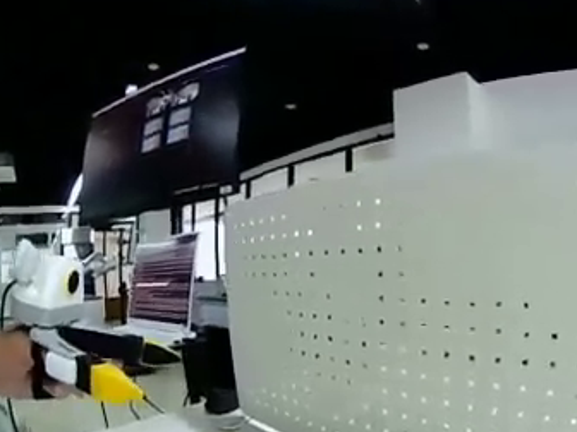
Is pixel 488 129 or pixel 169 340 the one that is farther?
pixel 488 129

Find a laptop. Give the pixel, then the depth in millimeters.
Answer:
[160,283], 917 millimeters

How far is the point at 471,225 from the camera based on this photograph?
11.57 inches

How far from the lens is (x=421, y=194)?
33.6cm

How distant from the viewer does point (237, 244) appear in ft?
1.91

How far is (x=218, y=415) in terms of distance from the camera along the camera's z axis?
59.4cm

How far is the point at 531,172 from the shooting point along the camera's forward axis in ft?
0.83

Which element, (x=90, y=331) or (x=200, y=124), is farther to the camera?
(x=200, y=124)

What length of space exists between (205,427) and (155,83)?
2.737ft

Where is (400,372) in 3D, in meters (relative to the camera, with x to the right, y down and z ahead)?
(0.112, 0.162, 0.337)

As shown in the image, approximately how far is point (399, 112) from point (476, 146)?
2.718 feet

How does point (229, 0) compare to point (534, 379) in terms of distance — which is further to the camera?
point (229, 0)

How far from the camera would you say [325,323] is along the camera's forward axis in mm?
424

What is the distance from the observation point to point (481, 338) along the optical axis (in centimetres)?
27.5

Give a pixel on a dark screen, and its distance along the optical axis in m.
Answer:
(160, 138), 0.862 m

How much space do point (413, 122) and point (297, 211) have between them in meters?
2.82

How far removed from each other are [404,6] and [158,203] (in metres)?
2.29

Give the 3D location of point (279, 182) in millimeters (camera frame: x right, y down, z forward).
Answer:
(-144, -475, 5182)

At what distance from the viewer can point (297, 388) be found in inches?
18.10
